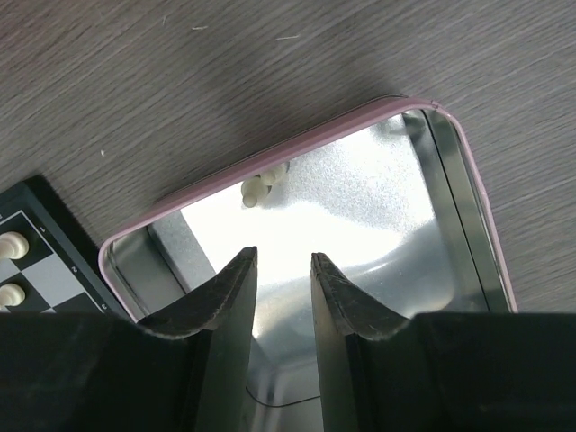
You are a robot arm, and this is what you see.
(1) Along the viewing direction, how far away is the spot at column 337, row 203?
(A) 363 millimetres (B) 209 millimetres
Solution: B
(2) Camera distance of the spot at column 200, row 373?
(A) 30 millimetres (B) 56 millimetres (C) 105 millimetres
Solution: B
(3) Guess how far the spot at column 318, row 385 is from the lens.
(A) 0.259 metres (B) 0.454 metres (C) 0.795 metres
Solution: A
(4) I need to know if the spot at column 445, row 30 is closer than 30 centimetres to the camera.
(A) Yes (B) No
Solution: A
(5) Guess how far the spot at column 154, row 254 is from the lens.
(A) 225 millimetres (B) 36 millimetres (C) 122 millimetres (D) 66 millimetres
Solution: A
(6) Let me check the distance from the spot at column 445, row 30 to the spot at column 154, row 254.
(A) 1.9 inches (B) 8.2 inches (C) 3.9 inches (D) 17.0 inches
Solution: B
